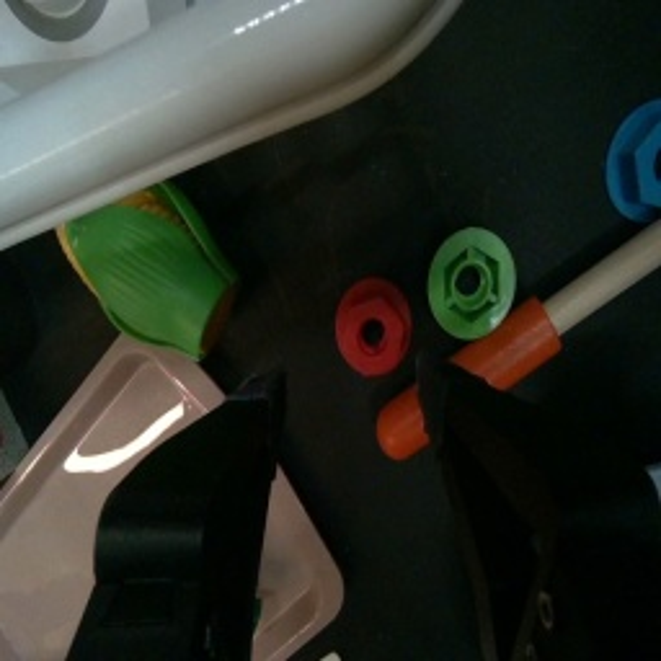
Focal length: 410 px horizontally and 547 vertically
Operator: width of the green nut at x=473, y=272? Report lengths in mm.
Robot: 34 mm.
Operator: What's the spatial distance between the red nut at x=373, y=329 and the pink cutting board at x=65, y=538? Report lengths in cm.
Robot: 20 cm.
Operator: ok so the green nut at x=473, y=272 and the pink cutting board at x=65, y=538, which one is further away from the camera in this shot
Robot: The pink cutting board.
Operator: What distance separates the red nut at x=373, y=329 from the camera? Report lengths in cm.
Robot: 18 cm.
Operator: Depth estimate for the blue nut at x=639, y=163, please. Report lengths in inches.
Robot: 6 in.
